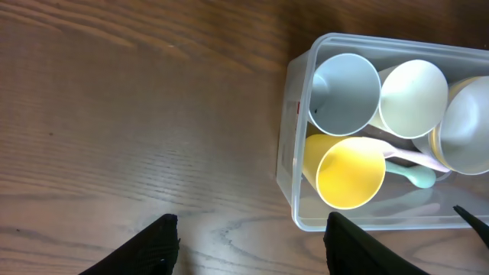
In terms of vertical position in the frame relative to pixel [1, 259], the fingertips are further up.
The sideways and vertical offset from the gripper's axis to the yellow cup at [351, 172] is 12.0 cm to the right and 8.9 cm down.
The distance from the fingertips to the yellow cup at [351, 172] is 22.5 cm.
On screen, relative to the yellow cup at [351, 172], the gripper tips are lower.
